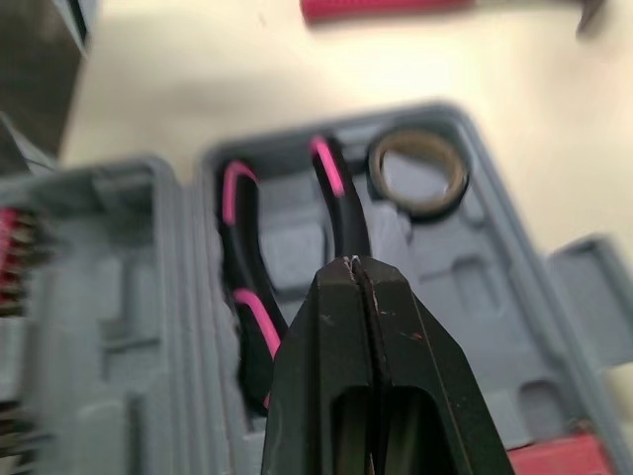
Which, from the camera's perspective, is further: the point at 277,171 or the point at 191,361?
the point at 277,171

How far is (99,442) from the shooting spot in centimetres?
12.7

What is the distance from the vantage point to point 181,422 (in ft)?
0.402

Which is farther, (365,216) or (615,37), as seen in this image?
(615,37)

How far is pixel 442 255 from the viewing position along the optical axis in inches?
5.88

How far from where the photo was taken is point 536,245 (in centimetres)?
14.5

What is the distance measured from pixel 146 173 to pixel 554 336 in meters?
0.164

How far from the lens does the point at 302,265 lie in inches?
6.05

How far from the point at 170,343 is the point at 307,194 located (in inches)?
3.04

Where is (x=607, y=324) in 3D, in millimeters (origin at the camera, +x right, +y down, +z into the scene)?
(101, 29, 135)

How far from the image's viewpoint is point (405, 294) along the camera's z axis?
73 mm

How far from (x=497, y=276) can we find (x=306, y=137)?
9.5cm

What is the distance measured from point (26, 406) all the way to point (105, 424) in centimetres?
3.0

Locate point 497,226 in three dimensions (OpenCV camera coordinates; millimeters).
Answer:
(70, -5, 152)

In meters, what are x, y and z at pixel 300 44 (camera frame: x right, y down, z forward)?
(-0.011, -0.113, 0.223)

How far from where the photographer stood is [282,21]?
0.233 metres

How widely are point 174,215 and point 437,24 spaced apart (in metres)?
0.188

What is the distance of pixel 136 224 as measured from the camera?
0.163 metres

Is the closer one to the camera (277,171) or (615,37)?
(277,171)

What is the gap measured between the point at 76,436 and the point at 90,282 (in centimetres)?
5.7

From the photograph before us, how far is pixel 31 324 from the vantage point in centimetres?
14.6

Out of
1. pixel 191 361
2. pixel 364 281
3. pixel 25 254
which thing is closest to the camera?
pixel 364 281

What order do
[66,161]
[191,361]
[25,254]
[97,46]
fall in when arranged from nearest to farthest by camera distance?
1. [191,361]
2. [25,254]
3. [66,161]
4. [97,46]
